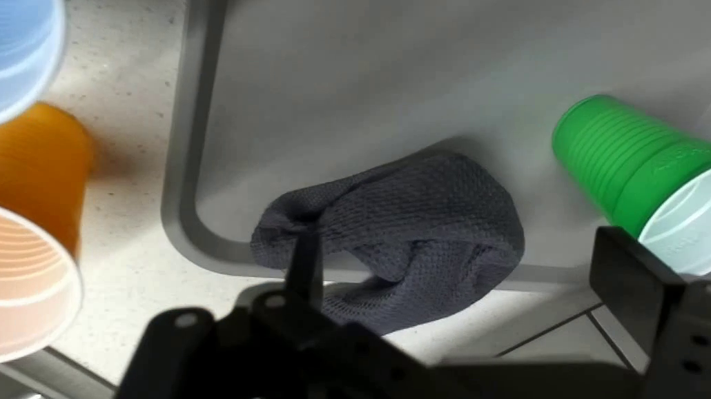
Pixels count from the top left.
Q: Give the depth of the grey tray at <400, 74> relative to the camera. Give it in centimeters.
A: 31.9 cm.
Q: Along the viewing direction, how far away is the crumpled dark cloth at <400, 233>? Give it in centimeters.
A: 31.0 cm.
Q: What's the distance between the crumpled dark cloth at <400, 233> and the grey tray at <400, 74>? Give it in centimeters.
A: 10.2 cm.
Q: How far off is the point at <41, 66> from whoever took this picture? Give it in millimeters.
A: 173 mm.
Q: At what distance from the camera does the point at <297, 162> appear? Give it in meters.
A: 0.339 m.
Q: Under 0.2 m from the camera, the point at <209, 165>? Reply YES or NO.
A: NO.
